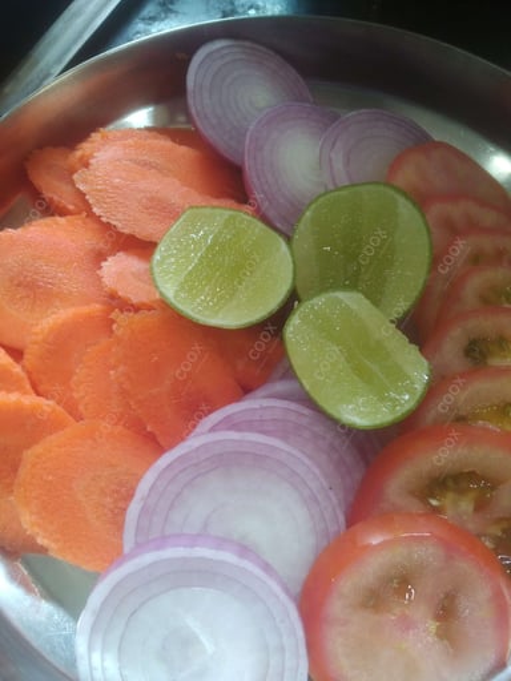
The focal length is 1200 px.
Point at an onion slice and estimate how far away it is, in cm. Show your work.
Pixel: (238, 500)
Edges: (140, 482), (342, 516)
Size in pixels = √((342 - 140)² + (516 - 482)²) = 205 px
Real size ≈ 5.6 cm
Distance = focal length · real size / size in pixels = 1200 · 5.6 / 205 = 32.8 cm
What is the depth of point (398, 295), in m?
0.362
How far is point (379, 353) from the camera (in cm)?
34.5
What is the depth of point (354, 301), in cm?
35.2
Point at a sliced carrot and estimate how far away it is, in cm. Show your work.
Pixel: (140, 196)
Edges: (75, 181), (249, 210)
Size in pixels = √((249 - 75)² + (210 - 181)²) = 176 px
Real size ≈ 5.7 cm
Distance = focal length · real size / size in pixels = 1200 · 5.7 / 176 = 38.9 cm
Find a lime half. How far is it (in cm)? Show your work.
Pixel: (354, 359)
Edges: (297, 306), (411, 410)
Size in pixels = √((411 - 297)² + (410 - 306)²) = 154 px
Real size ≈ 4.4 cm
Distance = focal length · real size / size in pixels = 1200 · 4.4 / 154 = 34.3 cm
